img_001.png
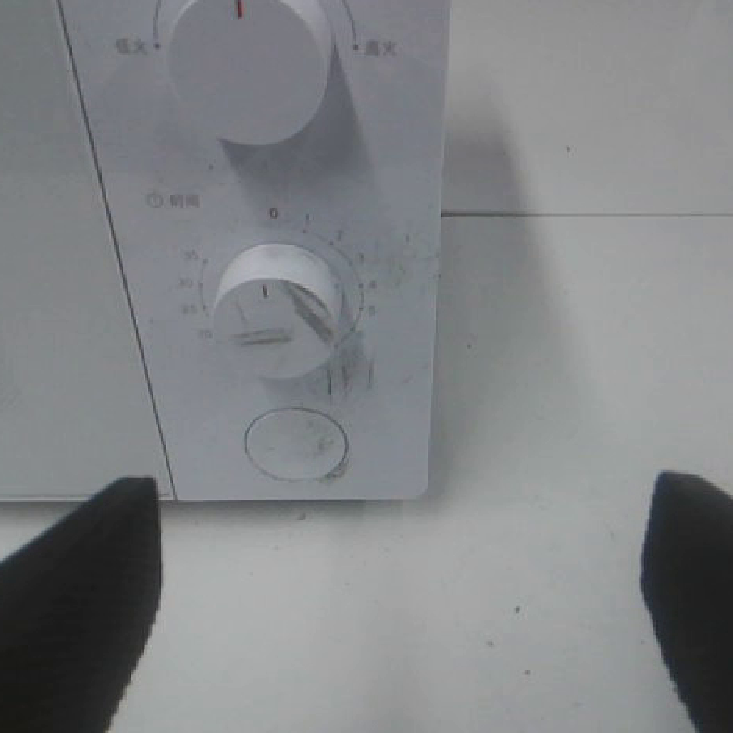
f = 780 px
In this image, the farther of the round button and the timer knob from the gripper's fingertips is the round button.
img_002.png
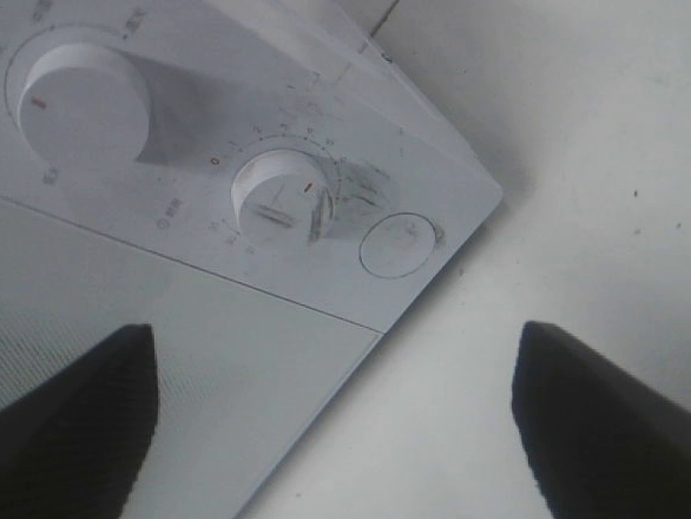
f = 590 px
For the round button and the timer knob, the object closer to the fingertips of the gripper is the timer knob.
